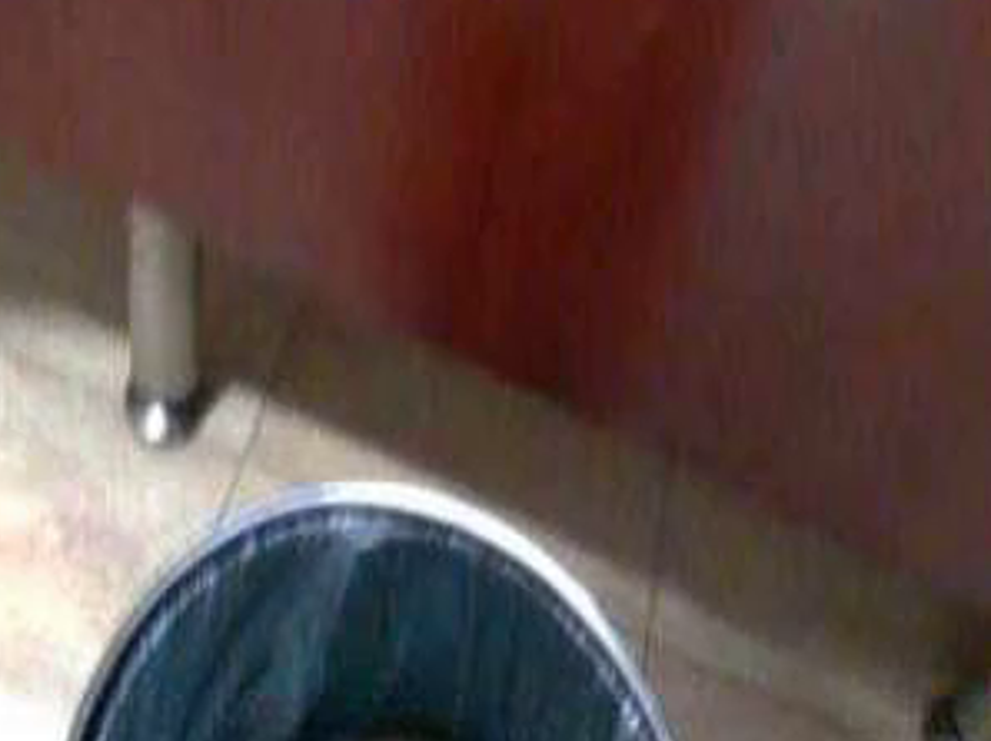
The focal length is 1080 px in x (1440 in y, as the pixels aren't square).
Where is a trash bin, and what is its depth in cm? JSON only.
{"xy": [367, 692], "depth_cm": 49.5}
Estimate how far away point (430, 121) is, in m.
0.50
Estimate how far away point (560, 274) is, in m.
0.53
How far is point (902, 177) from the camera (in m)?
0.45
